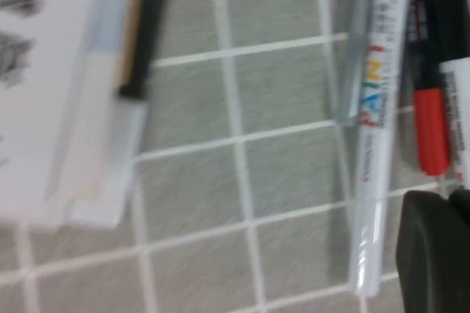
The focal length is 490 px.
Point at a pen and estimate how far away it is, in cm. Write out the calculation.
Location: (427, 97)
Edges: (408, 51), (435, 48)
Apparent span = √((435 − 408)² + (51 − 48)²) = 27 px
True span ≈ 1.2 cm
Distance from the camera = focal length × true span / apparent span = 490 × 1.2 / 27 = 21.8 cm
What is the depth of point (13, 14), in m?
0.191
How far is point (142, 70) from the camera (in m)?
0.213
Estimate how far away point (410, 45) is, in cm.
23.0
